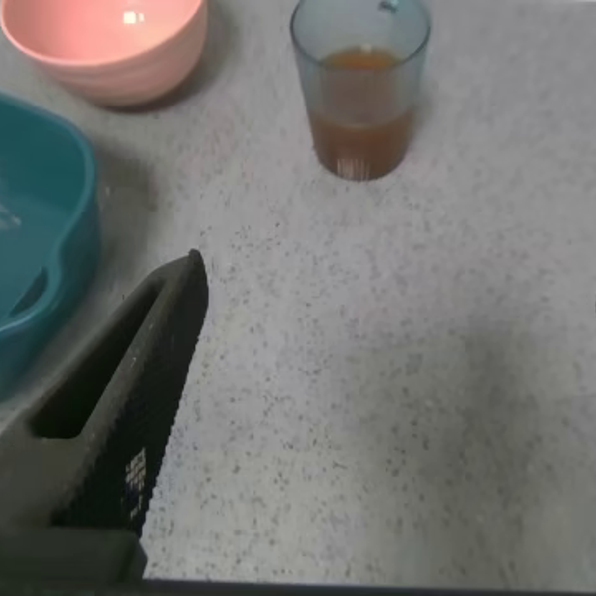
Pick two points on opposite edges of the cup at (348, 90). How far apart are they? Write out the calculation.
True size ≈ 7.3 cm
Edges: (302, 90), (419, 90)
Size in pixels = 419 − 302 = 117 px
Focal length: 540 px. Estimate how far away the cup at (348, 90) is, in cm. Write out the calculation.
Distance from the camera = focal length × true size / size in pixels = 540 × 7.3 / 117 = 33.7 cm
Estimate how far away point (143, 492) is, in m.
0.088
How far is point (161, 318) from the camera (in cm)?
9.8
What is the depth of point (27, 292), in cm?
27.7
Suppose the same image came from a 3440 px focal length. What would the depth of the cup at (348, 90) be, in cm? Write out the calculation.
Distance from the camera = focal length × true size / size in pixels = 3440 × 7.3 / 117 = 214.6 cm
